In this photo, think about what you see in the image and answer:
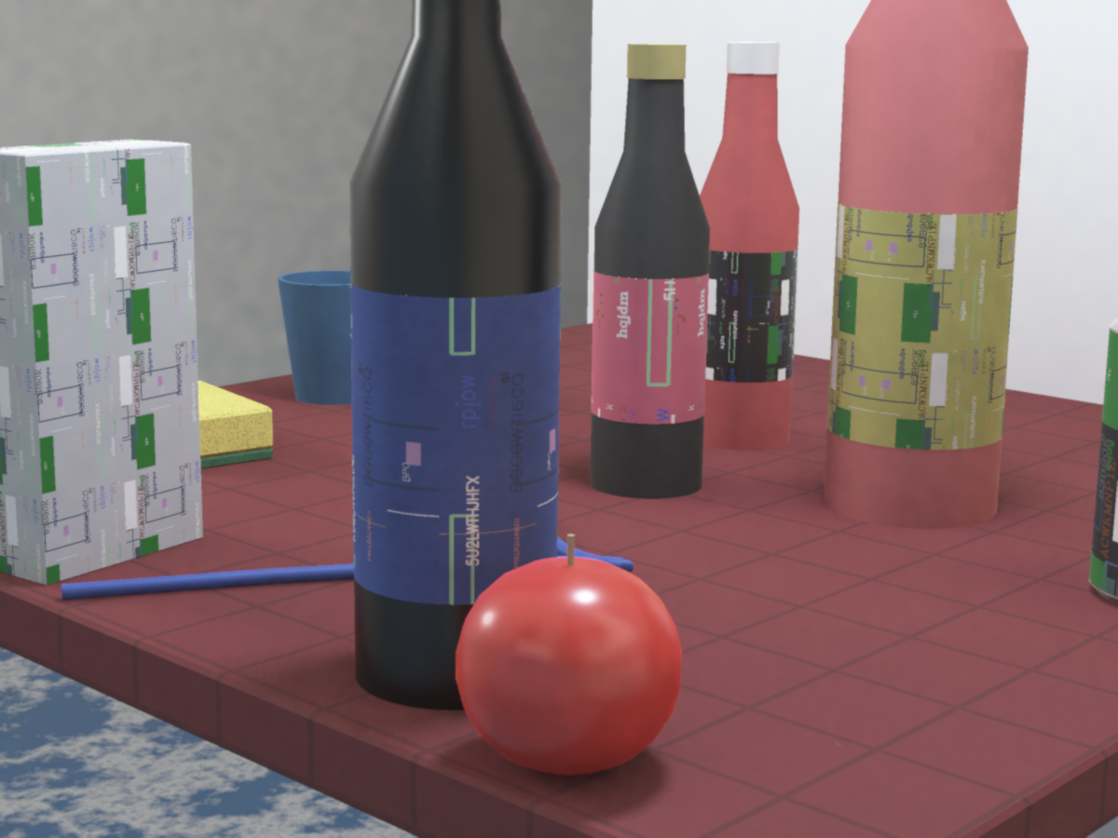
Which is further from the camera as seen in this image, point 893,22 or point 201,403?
point 201,403

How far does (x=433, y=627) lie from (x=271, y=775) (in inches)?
90.82

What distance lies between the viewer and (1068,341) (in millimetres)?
1197

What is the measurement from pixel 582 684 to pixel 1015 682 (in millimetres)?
208

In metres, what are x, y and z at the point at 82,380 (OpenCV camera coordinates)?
(-0.207, -0.017, 0.784)

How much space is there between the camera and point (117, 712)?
3.11 meters

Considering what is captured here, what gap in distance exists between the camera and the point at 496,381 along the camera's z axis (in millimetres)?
628

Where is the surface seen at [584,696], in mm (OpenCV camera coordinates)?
(8, 87, 563)

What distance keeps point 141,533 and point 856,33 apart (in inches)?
16.30

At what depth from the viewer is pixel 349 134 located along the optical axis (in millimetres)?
4239

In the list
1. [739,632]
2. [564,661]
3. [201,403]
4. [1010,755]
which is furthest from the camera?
[201,403]

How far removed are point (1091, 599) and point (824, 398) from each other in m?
0.42

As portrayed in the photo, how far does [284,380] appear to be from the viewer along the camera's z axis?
122.8 cm

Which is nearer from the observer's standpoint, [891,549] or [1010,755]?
[1010,755]

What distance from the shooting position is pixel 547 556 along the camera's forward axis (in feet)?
2.17

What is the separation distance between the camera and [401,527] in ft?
2.10

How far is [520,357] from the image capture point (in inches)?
24.87
